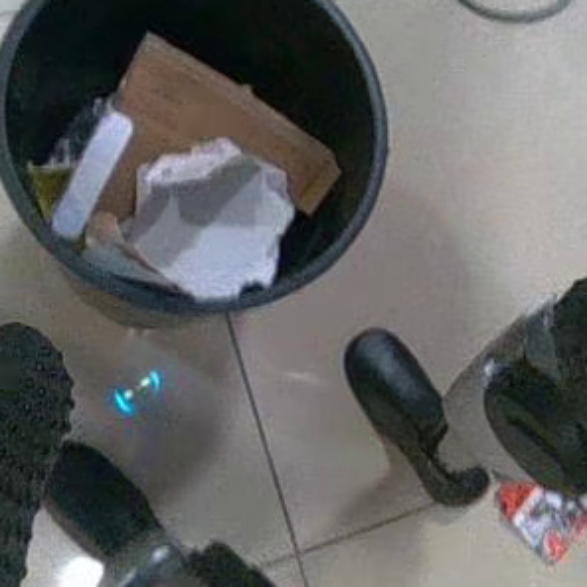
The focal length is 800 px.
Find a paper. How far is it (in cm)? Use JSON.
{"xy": [208, 226], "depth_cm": 58.0}
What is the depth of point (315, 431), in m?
0.725
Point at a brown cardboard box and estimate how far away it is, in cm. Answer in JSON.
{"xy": [182, 105], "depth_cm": 57.5}
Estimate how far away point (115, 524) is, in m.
0.643
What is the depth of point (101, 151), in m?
0.524
